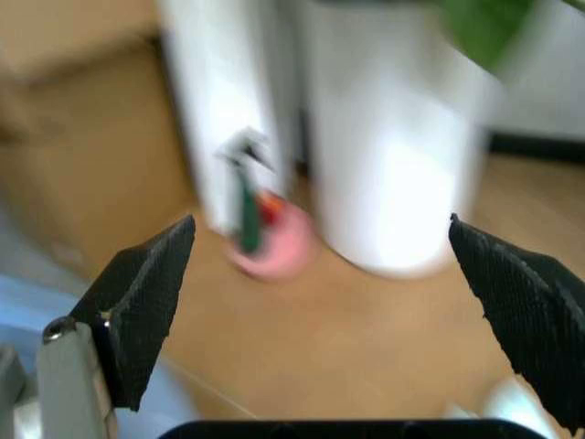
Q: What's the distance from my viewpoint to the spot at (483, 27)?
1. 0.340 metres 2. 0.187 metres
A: 1. 0.340 metres
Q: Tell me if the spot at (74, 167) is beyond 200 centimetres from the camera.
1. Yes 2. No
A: 2. No
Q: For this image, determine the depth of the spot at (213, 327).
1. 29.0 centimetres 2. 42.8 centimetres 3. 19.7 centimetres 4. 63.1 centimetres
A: 4. 63.1 centimetres
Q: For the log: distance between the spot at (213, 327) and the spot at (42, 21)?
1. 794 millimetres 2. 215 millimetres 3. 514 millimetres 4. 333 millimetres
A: 3. 514 millimetres
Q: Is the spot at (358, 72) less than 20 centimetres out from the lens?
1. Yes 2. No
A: 2. No
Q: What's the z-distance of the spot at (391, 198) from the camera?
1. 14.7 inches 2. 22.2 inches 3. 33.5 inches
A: 2. 22.2 inches
